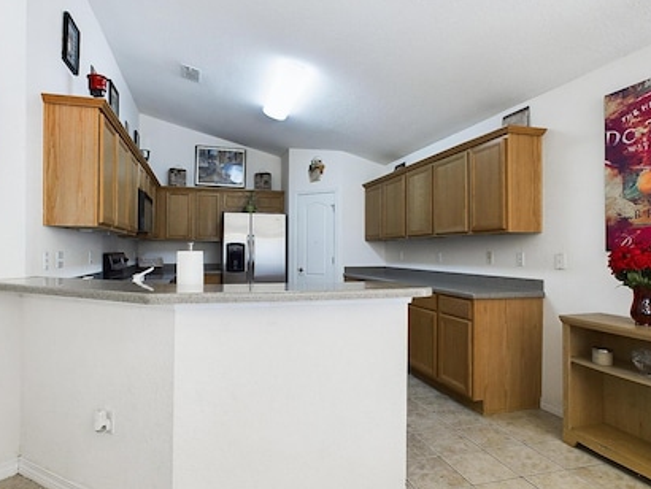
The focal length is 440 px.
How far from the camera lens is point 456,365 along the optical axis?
3.39 meters

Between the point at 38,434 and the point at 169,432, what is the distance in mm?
988

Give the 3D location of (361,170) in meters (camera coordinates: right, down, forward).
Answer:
(0.48, -1.03, 6.04)

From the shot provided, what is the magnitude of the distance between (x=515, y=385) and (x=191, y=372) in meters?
2.54

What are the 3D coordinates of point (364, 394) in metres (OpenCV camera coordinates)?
(0.17, 0.66, 1.96)

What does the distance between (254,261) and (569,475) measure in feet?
14.0

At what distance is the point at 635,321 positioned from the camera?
2.45 m

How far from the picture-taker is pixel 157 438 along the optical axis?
1735mm

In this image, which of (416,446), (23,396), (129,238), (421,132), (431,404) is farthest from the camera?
(129,238)

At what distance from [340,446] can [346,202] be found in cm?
427

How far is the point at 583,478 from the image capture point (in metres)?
2.34

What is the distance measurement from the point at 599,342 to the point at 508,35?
79.0 inches

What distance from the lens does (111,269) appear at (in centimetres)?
357

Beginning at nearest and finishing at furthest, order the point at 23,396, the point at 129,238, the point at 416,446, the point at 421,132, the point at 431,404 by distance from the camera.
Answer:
the point at 23,396
the point at 416,446
the point at 431,404
the point at 421,132
the point at 129,238

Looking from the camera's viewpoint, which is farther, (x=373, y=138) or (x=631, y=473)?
(x=373, y=138)

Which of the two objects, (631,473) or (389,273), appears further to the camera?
(389,273)

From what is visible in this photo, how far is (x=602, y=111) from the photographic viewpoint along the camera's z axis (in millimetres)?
2859

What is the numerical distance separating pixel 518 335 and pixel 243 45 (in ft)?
10.1

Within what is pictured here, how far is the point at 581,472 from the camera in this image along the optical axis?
2.41 meters

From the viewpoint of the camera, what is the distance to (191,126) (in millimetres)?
6113

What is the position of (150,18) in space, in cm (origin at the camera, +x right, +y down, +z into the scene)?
(-137, -176, 331)

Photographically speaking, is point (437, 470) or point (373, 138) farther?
point (373, 138)

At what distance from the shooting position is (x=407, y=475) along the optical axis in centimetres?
234
